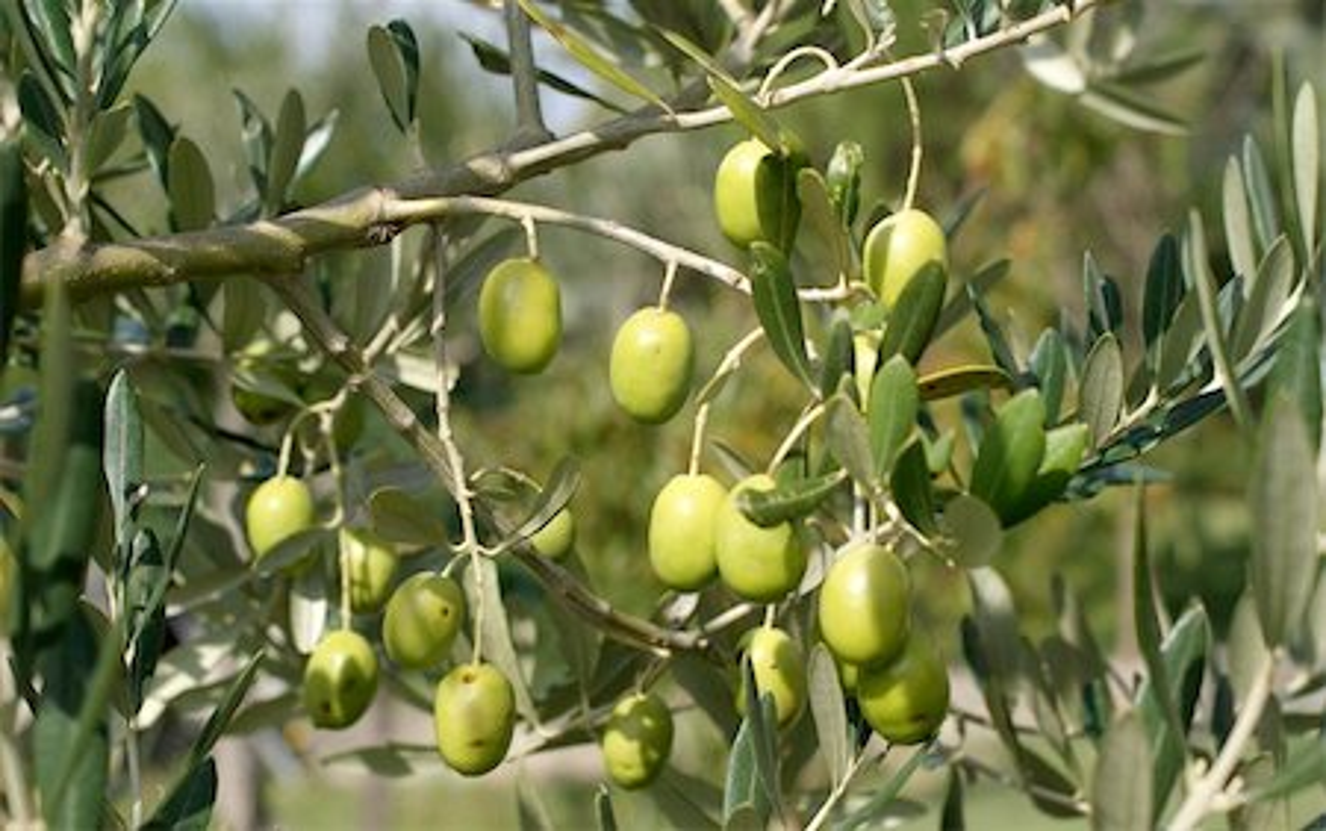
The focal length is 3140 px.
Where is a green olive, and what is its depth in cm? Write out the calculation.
Pixel: (755, 549)
Opposite edges: (732, 490), (776, 599)
Span in the image = sqrt((776 - 732)**2 + (599 - 490)**2) = 118 px
Real span ~ 2.2 cm
Depth = focal length * real span / span in the image = 3140 * 2.2 / 118 = 58.5 cm
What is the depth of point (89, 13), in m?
0.63
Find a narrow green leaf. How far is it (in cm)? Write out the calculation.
Pixel: (1150, 620)
Opposite edges: (1138, 484), (1174, 735)
Span in the image = sqrt((1174 - 1138)**2 + (735 - 484)**2) = 254 px
Real span ~ 4.1 cm
Depth = focal length * real span / span in the image = 3140 * 4.1 / 254 = 50.7 cm
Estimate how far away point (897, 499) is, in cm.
56.1
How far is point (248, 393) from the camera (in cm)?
78.9
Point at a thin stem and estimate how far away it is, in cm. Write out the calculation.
Pixel: (481, 514)
Opposite edges: (269, 284), (711, 649)
Span in the image = sqrt((711 - 269)**2 + (649 - 284)**2) = 573 px
Real span ~ 11.8 cm
Depth = focal length * real span / span in the image = 3140 * 11.8 / 573 = 64.7 cm
